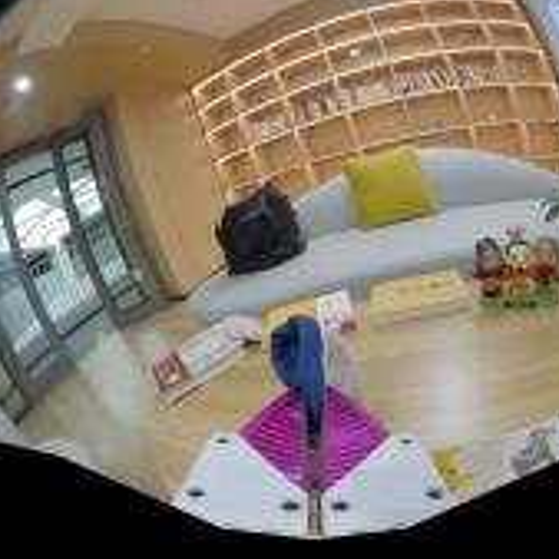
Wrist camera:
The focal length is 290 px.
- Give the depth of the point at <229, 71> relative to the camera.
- 247.0cm.
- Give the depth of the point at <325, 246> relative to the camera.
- 130.2cm.
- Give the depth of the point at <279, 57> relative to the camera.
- 237.0cm.
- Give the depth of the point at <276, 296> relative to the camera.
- 103.8cm.
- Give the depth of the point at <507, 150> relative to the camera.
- 195.1cm.
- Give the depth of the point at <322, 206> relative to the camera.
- 149.1cm.
